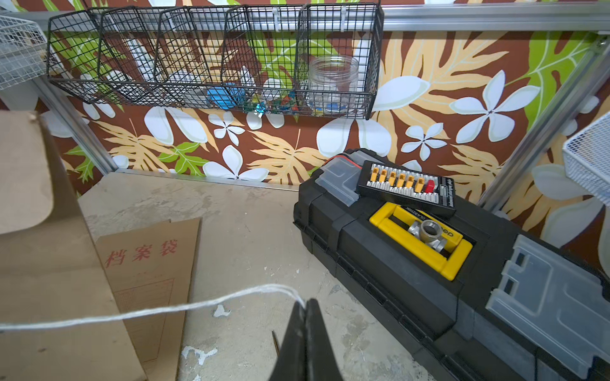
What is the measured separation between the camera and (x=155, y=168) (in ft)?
2.458

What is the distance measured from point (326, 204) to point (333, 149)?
0.829 ft

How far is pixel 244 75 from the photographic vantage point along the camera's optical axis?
48.1cm

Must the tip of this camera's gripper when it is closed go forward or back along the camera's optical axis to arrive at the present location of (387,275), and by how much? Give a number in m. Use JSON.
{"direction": "forward", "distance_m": 0.203}

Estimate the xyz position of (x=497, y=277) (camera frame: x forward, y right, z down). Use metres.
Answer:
(0.257, 0.233, 0.098)

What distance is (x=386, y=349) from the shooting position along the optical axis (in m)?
0.364

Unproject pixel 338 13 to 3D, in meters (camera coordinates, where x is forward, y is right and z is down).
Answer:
(0.355, 0.058, -0.274)

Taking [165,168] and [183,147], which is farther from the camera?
[165,168]

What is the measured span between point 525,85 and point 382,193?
0.358 meters

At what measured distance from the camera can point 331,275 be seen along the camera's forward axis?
45.5 cm

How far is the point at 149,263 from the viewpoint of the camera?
1.574 ft

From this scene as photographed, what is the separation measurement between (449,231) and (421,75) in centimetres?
29.4

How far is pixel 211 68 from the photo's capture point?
484 mm

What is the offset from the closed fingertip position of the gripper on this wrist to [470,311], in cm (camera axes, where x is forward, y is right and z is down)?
(14.1, 18.3, 7.5)

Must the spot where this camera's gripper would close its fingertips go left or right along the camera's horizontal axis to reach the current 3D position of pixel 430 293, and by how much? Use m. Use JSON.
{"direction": "right", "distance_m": 0.152}

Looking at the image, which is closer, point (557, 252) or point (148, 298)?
point (557, 252)

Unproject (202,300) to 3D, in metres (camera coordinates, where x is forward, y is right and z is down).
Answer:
(0.429, -0.203, 0.206)

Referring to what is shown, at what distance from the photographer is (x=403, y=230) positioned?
30.8 cm

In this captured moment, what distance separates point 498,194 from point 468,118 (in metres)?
0.222

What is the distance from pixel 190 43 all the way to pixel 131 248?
45.6cm

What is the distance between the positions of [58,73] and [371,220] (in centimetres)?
83.5

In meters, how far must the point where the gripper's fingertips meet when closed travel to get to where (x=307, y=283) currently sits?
0.374

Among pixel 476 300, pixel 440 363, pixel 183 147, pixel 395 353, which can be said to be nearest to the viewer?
pixel 476 300

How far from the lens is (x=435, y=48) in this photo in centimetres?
39.1

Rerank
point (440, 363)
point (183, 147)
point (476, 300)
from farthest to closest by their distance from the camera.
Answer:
point (183, 147) → point (440, 363) → point (476, 300)

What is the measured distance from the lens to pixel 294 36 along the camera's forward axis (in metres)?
0.415

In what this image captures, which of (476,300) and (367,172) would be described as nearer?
(476,300)
